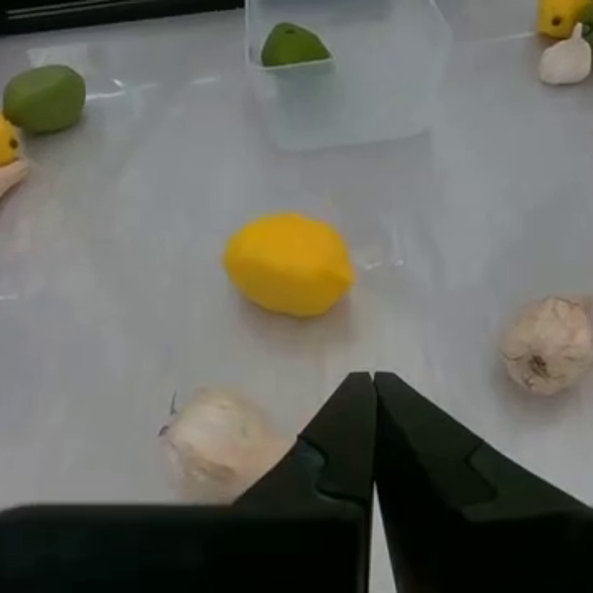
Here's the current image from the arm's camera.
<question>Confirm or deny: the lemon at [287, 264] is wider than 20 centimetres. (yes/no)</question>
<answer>no</answer>
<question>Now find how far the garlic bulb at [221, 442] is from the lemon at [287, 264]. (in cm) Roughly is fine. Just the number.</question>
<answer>9</answer>
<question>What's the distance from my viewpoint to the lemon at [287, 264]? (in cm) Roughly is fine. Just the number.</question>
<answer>25</answer>
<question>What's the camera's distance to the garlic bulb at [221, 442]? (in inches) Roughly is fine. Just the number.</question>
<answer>8</answer>
